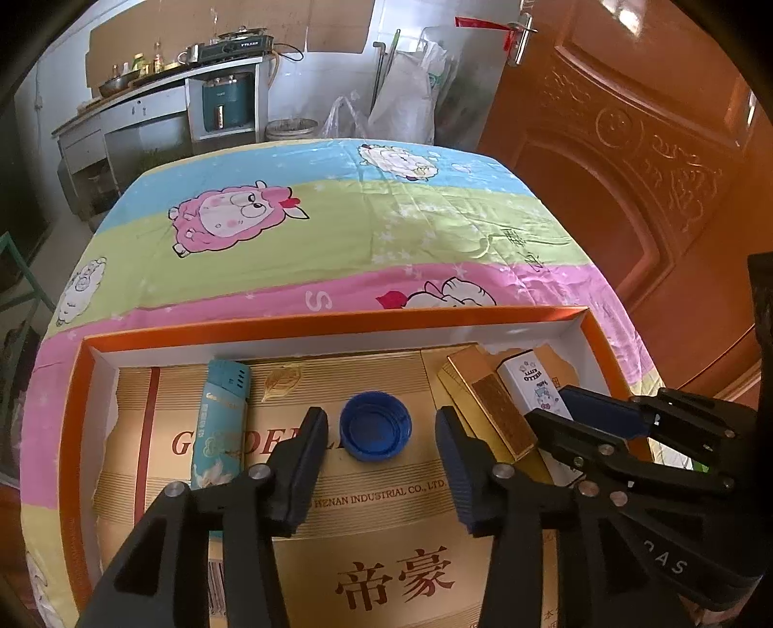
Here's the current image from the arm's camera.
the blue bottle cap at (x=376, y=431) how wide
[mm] 31
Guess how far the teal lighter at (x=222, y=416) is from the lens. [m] 0.110
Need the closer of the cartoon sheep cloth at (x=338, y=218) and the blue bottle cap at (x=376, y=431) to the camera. blue bottle cap
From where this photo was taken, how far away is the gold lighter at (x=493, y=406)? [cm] 12.5
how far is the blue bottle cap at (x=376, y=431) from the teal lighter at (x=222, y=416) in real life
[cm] 6.7
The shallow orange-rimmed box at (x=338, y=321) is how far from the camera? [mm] 129
